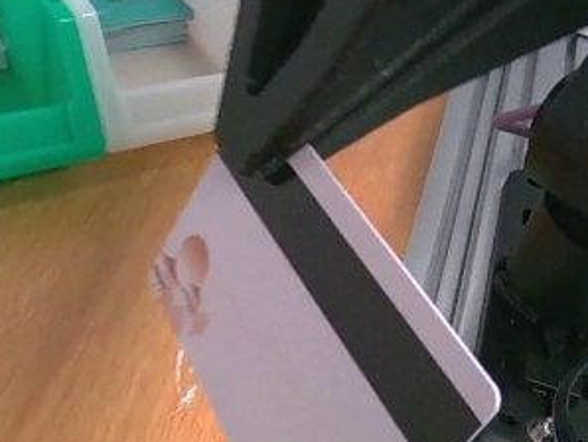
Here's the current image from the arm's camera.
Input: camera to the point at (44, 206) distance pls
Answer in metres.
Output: 0.40 metres
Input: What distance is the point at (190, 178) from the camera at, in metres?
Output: 0.43 metres
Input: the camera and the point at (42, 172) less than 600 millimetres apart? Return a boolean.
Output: true
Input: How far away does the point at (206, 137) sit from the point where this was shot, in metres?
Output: 0.46 metres
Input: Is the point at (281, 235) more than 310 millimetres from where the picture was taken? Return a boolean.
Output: false
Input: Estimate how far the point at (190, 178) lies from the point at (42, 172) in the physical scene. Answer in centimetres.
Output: 8 centimetres
